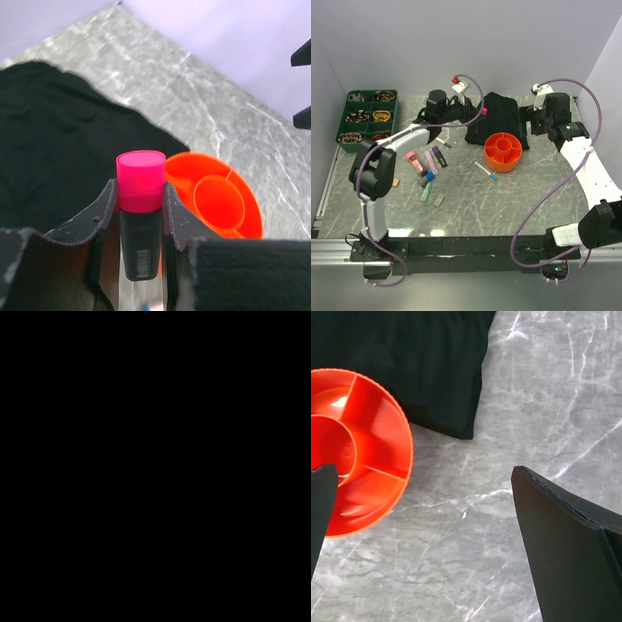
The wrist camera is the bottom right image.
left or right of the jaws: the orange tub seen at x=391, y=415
Left, no doubt.
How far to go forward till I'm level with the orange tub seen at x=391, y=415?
Close to 15.0 centimetres.
